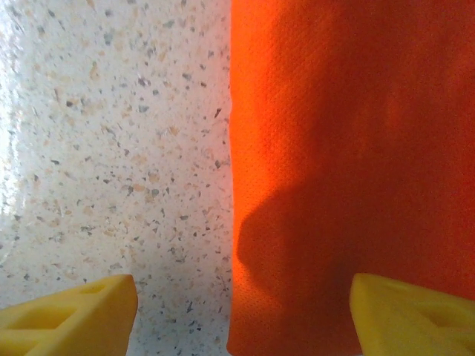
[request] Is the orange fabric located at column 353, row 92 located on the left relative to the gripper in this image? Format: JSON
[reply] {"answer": false}
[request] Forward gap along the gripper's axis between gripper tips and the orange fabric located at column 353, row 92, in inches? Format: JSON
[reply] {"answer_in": 1.4}
